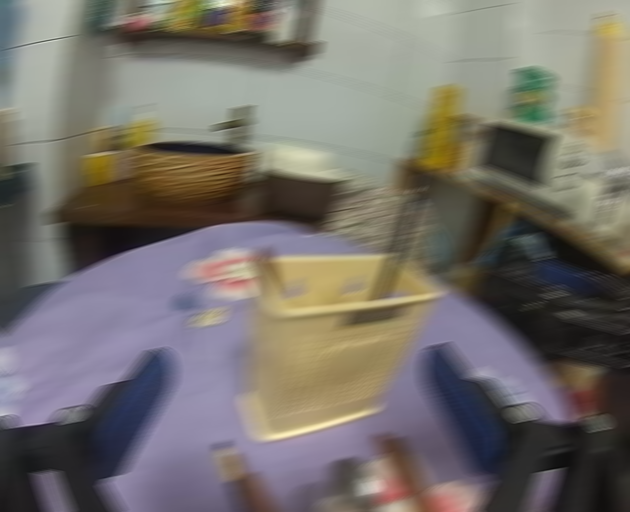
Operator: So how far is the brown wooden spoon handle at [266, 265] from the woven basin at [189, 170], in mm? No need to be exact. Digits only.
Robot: 619
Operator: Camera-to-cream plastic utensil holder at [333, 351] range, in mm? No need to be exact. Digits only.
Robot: 216
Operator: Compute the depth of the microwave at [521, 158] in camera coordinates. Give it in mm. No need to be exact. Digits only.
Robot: 860
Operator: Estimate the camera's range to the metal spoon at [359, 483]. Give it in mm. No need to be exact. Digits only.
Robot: 205
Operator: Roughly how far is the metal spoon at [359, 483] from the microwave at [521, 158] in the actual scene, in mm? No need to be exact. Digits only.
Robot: 1070
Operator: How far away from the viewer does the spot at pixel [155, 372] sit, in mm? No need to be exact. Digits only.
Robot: 90
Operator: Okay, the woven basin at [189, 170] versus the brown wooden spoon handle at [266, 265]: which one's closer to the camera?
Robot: brown wooden spoon handle
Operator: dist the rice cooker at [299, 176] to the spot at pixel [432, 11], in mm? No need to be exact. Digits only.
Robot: 1205
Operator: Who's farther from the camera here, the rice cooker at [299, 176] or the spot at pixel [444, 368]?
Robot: rice cooker at [299, 176]
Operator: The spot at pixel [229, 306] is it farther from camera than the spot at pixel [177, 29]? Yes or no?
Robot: no
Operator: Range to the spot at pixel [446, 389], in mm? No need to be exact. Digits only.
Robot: 90
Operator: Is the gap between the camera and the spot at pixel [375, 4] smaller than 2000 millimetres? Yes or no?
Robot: yes
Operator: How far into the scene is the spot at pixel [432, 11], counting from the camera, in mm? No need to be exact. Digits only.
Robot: 1089
